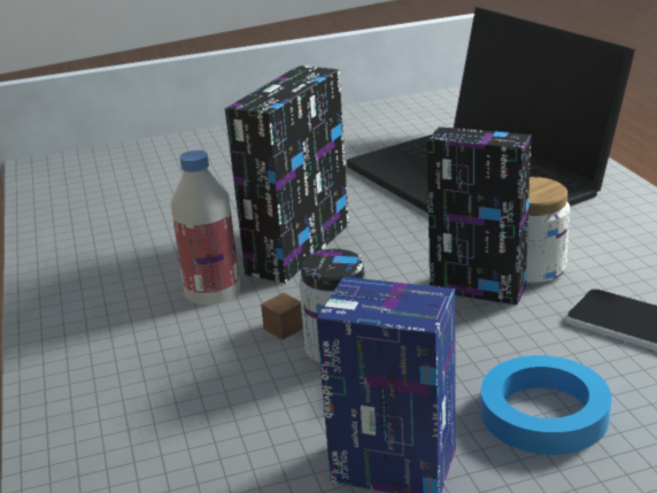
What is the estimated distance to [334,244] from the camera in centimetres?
115.8

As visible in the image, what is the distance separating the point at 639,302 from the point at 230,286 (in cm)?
44.2

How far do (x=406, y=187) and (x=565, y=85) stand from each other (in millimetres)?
254

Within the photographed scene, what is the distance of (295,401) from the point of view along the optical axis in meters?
0.880

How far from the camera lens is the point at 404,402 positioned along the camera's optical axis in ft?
2.342

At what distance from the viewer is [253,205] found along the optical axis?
1048 millimetres

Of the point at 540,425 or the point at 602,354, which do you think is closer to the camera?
the point at 540,425

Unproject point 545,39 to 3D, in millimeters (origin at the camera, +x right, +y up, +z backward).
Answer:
(297, 283, -1275)

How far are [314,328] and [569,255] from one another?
35.6 centimetres

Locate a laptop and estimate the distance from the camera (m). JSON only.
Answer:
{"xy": [526, 98], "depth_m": 1.314}

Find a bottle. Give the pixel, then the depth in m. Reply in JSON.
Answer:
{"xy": [205, 233], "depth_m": 1.008}

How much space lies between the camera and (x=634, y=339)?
3.022 ft

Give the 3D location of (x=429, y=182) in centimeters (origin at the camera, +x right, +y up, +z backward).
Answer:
(10.5, 6.8, -97.9)

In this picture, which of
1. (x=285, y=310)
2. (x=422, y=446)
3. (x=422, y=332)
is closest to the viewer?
(x=422, y=332)

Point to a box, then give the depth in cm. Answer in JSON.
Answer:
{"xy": [389, 385], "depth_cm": 71.1}

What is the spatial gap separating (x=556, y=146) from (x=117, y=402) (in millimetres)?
698

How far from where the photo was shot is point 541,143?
1296 millimetres

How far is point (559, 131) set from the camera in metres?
1.266

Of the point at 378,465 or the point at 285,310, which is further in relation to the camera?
the point at 285,310

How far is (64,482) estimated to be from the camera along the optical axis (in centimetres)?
80.2
